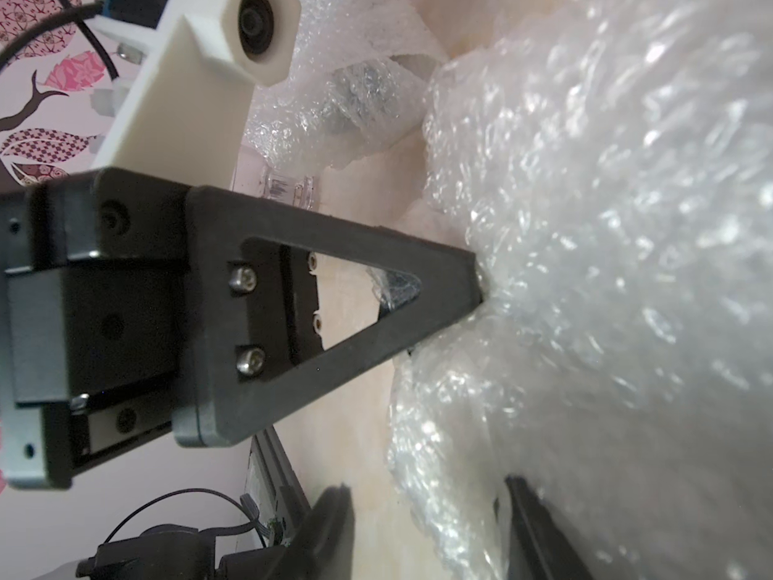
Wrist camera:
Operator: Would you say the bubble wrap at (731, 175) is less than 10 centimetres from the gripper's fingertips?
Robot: yes
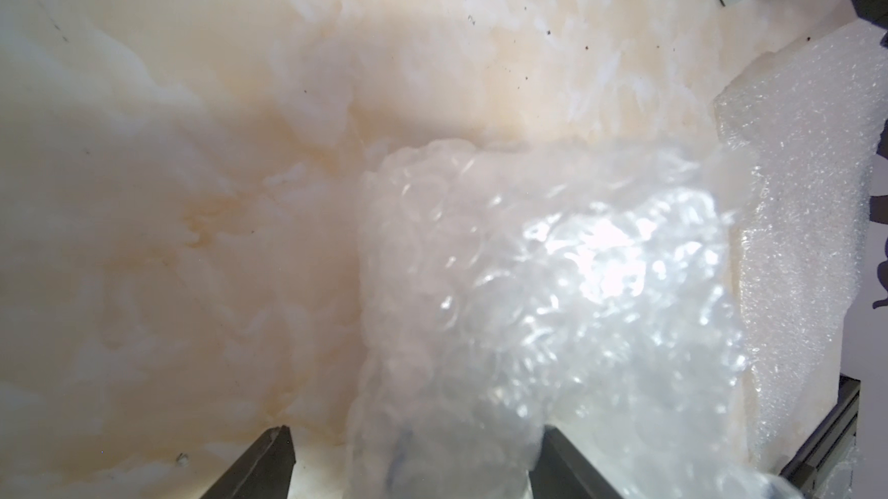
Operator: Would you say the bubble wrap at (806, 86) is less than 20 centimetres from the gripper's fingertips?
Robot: no
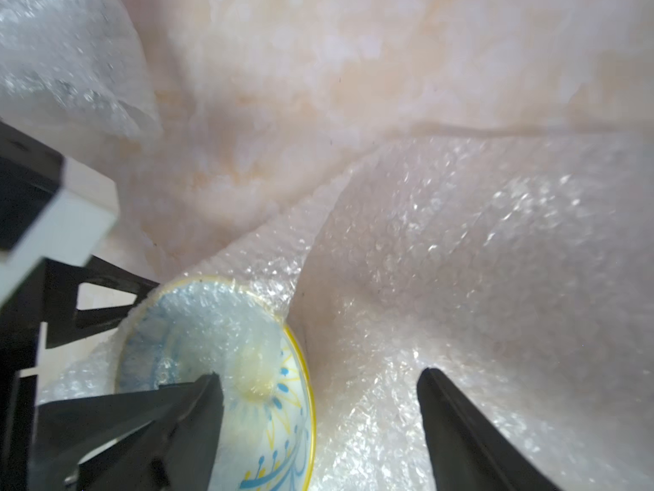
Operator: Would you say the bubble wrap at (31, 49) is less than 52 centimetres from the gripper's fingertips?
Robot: yes
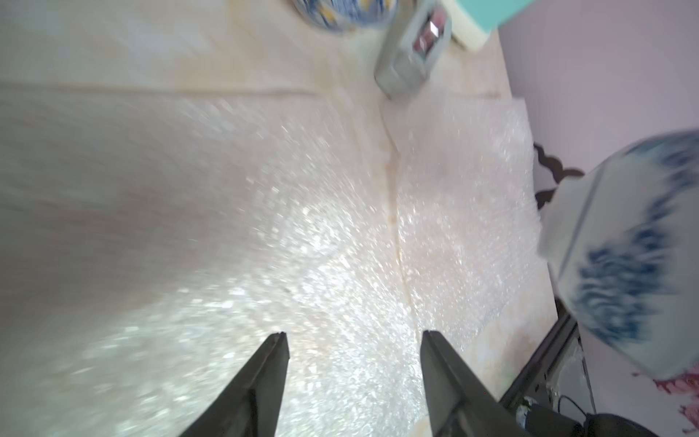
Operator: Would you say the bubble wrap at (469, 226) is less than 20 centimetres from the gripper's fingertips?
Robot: no
